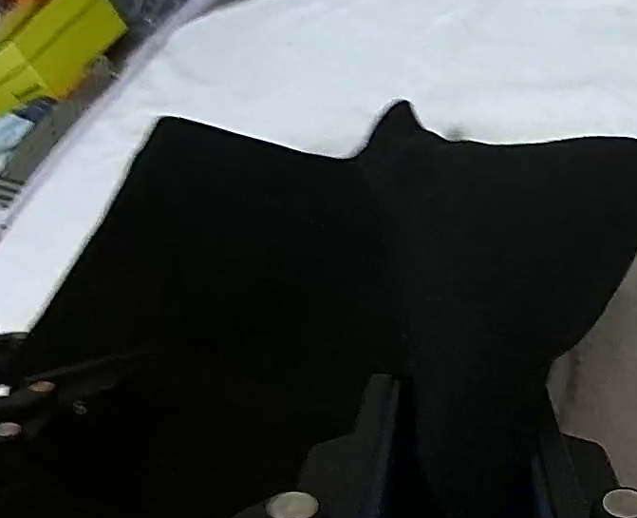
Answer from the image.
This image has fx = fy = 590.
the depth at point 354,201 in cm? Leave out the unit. 22.1
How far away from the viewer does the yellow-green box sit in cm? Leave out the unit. 61.9
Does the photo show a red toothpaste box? no
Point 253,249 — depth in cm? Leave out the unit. 21.8
